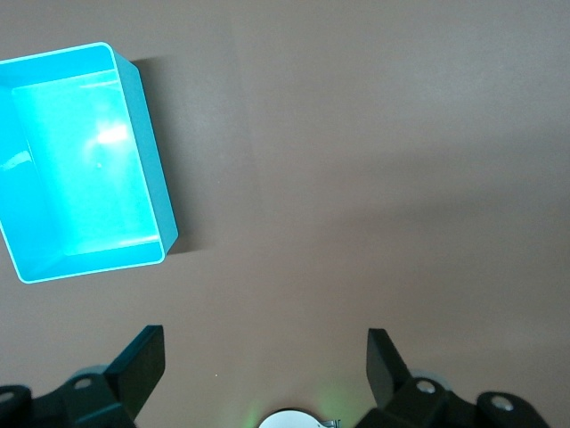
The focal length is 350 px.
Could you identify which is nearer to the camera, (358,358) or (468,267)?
(468,267)

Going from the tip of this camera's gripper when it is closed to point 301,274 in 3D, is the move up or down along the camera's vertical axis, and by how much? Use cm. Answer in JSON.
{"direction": "down", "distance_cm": 4.3}

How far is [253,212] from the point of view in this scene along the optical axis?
2.023 ft

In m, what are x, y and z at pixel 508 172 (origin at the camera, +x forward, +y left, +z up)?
(0.593, -0.383, 0.078)

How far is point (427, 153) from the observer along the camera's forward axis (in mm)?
588

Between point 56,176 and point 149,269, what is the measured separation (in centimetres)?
23.0

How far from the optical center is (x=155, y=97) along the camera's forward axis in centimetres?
57.1

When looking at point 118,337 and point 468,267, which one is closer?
point 468,267

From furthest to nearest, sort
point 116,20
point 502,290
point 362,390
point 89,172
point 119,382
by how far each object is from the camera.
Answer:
point 362,390 > point 502,290 > point 89,172 > point 116,20 > point 119,382

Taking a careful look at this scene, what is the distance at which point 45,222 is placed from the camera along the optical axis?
0.618 meters

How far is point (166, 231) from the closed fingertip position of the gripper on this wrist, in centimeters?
46.1

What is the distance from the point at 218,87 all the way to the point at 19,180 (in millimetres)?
369

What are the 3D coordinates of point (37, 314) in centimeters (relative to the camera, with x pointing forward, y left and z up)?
(67.0, 49.0, -18.9)

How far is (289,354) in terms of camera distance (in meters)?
0.686

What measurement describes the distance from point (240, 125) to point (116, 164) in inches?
9.07

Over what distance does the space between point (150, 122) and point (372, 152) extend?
380mm

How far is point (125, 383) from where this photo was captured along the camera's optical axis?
11.6 cm

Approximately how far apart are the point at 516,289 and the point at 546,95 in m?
0.345

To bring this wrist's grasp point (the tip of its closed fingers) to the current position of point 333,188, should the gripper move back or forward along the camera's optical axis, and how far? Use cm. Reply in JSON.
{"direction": "forward", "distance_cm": 44.0}

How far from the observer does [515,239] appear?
0.622 meters

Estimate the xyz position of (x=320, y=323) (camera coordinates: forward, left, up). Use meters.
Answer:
(0.668, -0.063, -0.204)

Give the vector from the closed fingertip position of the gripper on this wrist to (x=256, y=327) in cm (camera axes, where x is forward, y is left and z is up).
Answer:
(50.8, 5.2, -15.2)

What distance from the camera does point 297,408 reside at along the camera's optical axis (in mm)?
718

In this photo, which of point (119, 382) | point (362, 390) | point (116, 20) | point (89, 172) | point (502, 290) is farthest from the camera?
point (362, 390)

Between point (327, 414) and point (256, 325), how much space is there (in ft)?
0.836

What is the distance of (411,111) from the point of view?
0.572m

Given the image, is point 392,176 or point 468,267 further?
point 468,267
